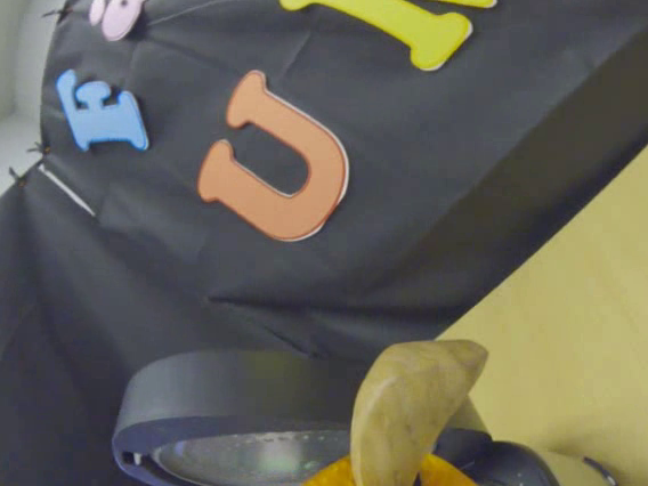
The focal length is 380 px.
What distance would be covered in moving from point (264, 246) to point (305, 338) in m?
0.281

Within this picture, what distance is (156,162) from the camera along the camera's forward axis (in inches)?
29.74

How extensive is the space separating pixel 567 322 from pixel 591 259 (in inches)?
4.74

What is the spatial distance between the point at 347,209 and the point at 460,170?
0.212 metres

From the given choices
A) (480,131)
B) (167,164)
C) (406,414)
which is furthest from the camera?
(167,164)

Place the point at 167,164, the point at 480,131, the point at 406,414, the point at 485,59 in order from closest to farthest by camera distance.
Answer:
the point at 406,414 → the point at 485,59 → the point at 480,131 → the point at 167,164

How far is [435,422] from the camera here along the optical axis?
91 mm

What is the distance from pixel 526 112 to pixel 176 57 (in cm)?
61.3

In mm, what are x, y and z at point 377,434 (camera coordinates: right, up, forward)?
(13, -57, 88)

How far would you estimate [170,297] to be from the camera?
82.5cm

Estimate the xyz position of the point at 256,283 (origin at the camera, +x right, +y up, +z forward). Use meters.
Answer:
(-0.151, -0.097, 0.825)

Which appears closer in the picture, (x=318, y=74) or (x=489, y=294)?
(x=318, y=74)

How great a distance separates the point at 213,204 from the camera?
773 mm

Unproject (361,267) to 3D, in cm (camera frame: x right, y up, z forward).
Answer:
(7.3, -5.3, 73.1)

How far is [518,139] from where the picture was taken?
0.507 metres

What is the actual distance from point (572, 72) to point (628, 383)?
1.593 ft

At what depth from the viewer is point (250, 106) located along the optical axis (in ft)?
2.039

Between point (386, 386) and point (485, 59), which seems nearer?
point (386, 386)

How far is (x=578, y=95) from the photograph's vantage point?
429mm

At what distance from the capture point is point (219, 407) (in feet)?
0.388

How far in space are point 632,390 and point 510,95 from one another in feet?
1.567

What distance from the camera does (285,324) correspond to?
0.882 meters
